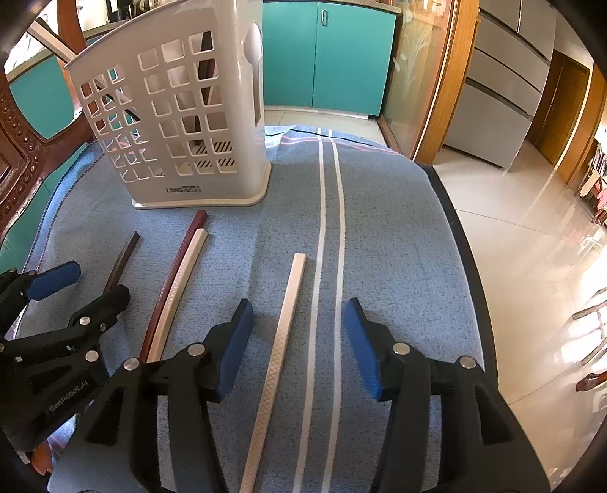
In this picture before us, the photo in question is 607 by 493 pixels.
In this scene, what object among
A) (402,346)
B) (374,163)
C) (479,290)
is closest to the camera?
(402,346)

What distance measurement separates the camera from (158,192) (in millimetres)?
170

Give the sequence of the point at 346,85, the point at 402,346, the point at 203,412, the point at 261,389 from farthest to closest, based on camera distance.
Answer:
the point at 346,85, the point at 261,389, the point at 402,346, the point at 203,412

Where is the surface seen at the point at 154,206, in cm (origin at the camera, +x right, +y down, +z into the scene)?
(-13.2, -3.6, 17.8)

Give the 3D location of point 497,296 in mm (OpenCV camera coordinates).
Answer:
(722, 186, 612)

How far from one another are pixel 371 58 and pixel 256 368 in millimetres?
1466

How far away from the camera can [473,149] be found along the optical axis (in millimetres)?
1118

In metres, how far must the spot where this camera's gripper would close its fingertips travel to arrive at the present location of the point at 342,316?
0.023

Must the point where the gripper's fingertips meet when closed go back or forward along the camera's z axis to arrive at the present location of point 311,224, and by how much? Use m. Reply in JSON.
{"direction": "forward", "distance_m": 0.032}

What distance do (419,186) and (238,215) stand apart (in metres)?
0.153

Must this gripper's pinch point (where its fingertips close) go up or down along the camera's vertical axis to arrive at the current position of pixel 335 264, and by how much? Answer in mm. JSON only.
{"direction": "up", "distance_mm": 25}

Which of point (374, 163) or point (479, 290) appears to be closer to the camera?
point (374, 163)

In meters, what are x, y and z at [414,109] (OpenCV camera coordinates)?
(0.479, -0.577, 0.772)

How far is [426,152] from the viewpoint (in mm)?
972

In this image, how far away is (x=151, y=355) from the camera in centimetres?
10.4

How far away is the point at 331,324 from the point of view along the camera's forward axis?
0.398 ft

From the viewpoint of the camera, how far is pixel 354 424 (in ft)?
0.282

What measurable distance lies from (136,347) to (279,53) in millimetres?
1445

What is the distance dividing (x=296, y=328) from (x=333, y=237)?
65mm

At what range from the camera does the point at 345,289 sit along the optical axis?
5.23 inches

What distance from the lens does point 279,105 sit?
4.198 feet

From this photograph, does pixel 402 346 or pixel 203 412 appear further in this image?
pixel 402 346

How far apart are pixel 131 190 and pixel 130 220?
0.092ft

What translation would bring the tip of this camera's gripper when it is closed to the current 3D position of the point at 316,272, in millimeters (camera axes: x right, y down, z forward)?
(8, -21, 11)

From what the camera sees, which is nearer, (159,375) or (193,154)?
(159,375)

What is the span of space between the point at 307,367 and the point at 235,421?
0.048 m

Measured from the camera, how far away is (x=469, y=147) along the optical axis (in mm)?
1118
